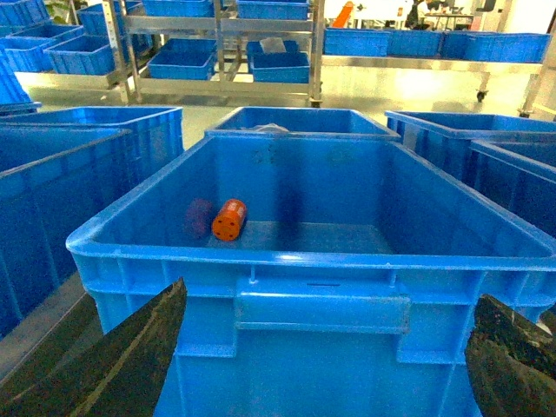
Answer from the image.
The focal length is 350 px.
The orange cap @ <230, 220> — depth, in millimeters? I'd say 550 mm.
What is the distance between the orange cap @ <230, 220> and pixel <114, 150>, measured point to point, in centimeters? I get 22.9 cm.
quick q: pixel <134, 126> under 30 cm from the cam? No
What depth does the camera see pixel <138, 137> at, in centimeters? 74.7 cm, roughly.
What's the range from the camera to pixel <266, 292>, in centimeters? That's 20.0 cm.
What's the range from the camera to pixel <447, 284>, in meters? Depth: 0.210 m.
